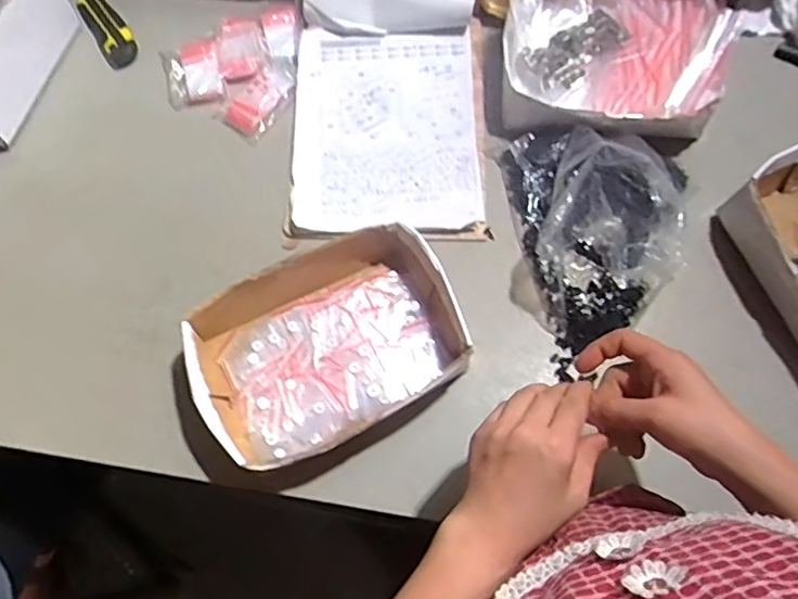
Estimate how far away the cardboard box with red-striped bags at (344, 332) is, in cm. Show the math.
Edge pixels: (197, 411), (451, 284)
True size ≈ 27.2 cm
Size in pixels = sqrt((451 - 197)^2 + (411 - 284)^2) = 284 px
Focal length ≈ 620 px
Depth = focal length * true size / size in pixels = 620 * 27.2 / 284 = 59.4 cm
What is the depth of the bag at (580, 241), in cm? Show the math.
Edge pixels: (577, 126), (577, 355)
True size ≈ 22.9 cm
Size in pixels = 355 - 126 = 229 px
Depth = focal length * true size / size in pixels = 620 * 22.9 / 229 = 62.0 cm
